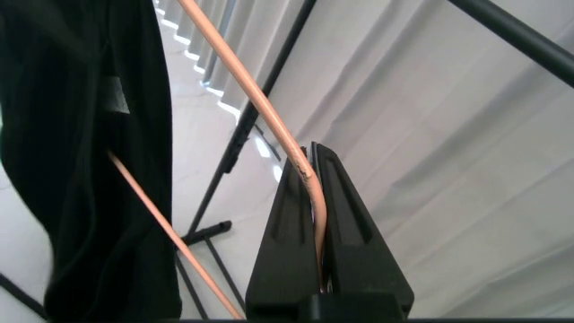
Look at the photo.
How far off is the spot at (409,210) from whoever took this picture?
1.24 m.

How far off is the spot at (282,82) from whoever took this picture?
1.63 m.

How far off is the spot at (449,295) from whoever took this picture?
1.13 m.

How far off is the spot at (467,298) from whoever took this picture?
1.06 m.

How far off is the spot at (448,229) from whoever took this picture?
1.14 m.

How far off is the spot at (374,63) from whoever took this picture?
1.23 m.

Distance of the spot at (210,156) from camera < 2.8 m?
Yep.

